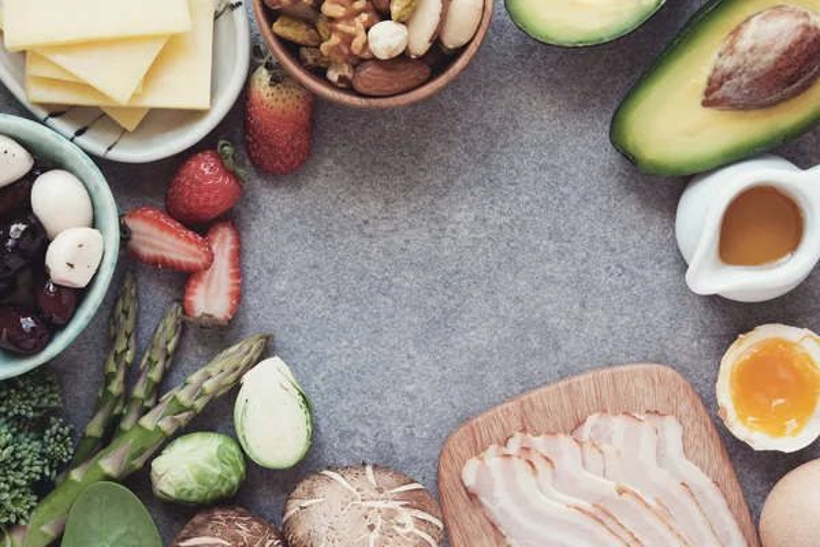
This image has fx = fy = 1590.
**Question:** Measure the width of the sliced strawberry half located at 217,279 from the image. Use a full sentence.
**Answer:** To fit around the sliced strawberry half located at 217,279, the fingers should spread 1.7 cm.

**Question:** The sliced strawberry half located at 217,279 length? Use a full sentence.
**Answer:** Tip to tip, the sliced strawberry half located at 217,279 measures about 3.5 cm.

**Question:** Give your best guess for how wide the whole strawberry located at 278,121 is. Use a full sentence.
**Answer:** Side to side, the width of the whole strawberry located at 278,121 is about 2.2 cm.

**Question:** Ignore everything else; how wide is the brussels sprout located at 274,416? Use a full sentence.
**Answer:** To fit around the brussels sprout located at 274,416, the fingers should spread 2.5 cm.

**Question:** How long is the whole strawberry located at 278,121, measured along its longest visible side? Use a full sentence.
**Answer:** The length of the whole strawberry located at 278,121 is about 3.7 cm.

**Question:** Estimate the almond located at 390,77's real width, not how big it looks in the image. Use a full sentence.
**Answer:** The width across the almond located at 390,77 works out to 1.1 cm.

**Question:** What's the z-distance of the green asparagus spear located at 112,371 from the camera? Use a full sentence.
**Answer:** From the viewpoint of this photo, the green asparagus spear located at 112,371 is 53.1 cm away.

